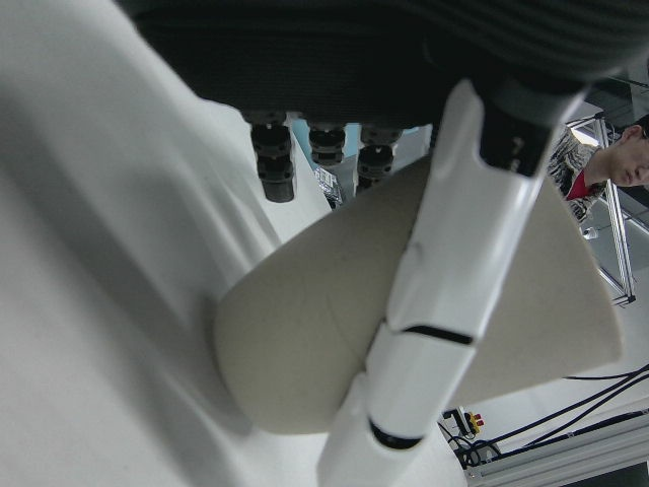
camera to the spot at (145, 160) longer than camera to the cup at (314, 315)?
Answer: Yes.
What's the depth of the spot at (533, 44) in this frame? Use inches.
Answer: About 2.4 in.
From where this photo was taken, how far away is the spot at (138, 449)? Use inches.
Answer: About 4.3 in.
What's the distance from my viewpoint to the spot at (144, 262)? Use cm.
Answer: About 14.0 cm.
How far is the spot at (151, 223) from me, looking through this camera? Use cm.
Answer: About 15.3 cm.
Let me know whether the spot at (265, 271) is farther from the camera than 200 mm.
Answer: No.
